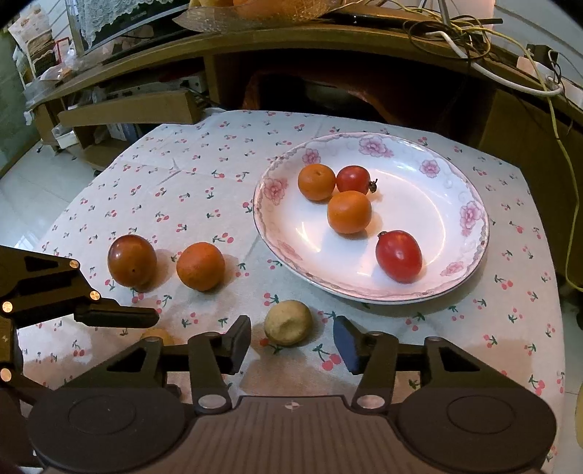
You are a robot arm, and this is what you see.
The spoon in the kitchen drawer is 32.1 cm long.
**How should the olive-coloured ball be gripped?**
Close the fingers gently around its middle so it doesn't roll away or get squashed.

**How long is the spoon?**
32.1 cm

**How far into the scene is pixel 488,303, counting from the camera, in centimetres? Return JSON.**
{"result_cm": 16.0}

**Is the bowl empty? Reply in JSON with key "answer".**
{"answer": "no"}

**Say which is nearer to the lens: the white floral plate at 437,175 or the dark red tomato at 131,261. Return JSON.**
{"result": "dark red tomato"}

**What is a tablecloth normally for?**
Covering and protecting a table

